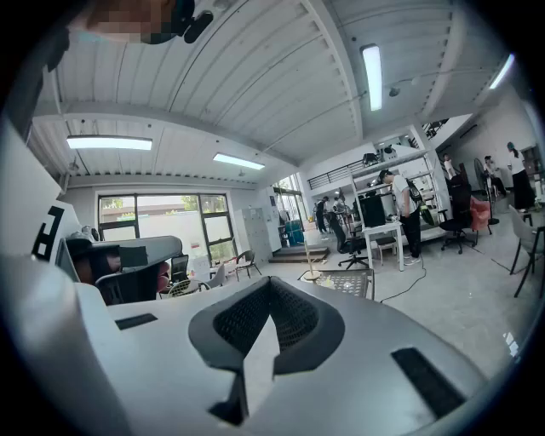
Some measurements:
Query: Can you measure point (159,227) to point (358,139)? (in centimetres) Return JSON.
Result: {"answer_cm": 543}
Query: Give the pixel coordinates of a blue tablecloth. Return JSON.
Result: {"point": null}
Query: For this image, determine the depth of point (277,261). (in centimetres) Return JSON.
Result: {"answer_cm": 376}
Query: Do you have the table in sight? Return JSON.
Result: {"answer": true}
